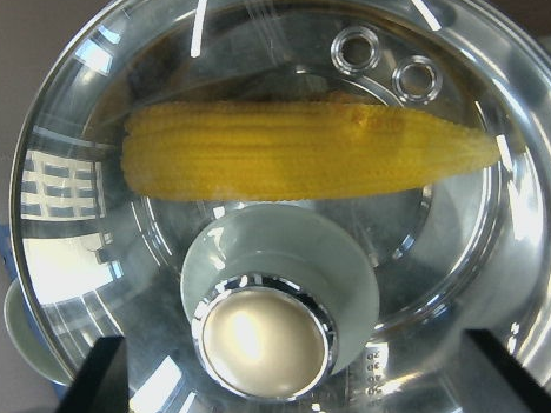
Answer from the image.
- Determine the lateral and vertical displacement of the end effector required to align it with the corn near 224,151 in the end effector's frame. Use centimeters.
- Go 2.4 centimeters to the left and 4.6 centimeters up.
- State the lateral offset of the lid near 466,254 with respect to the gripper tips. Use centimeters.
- From here, 9.7 centimeters to the right.
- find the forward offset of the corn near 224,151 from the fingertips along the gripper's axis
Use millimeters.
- That'd be 94 millimeters.
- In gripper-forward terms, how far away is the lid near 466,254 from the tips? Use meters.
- Roughly 0.112 meters.
